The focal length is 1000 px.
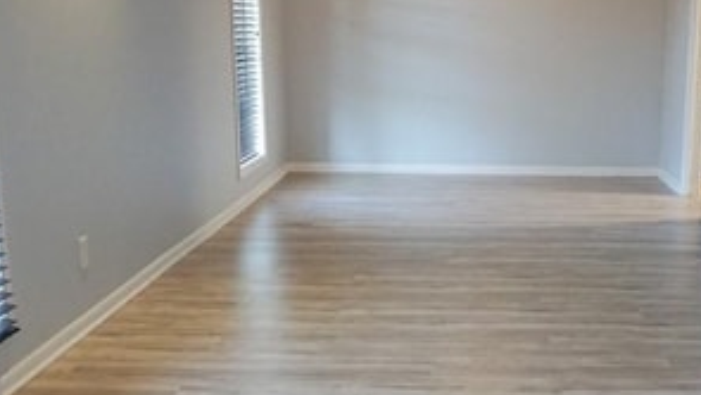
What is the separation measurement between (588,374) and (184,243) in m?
2.73

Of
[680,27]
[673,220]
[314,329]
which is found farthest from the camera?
[680,27]

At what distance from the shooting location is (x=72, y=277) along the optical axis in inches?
160

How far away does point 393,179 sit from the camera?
326 inches

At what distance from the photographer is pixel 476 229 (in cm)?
619

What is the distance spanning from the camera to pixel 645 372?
3514 millimetres

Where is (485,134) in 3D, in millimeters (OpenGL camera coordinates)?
(1159, 537, -8559)

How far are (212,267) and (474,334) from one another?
1.75 m

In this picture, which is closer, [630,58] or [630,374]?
[630,374]

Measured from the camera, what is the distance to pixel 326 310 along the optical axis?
4.44 metres

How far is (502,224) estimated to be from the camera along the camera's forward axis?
6.33 metres

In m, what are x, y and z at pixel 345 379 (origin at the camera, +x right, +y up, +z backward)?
(-0.02, -0.65, -3.56)

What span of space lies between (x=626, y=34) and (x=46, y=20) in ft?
18.2

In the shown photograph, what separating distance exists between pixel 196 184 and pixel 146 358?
2102 mm

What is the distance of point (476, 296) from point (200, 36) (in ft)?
7.78

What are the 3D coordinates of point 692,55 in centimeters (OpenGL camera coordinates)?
(249, 104, -718)

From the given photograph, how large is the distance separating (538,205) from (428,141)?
1818 millimetres

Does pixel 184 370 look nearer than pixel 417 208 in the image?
Yes

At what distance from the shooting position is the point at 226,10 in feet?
21.5

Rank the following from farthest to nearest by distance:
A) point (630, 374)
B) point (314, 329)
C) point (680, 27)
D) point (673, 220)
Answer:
point (680, 27) > point (673, 220) > point (314, 329) > point (630, 374)

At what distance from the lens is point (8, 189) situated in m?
3.54

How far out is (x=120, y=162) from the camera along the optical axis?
4.62m

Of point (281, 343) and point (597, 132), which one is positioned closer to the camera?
point (281, 343)
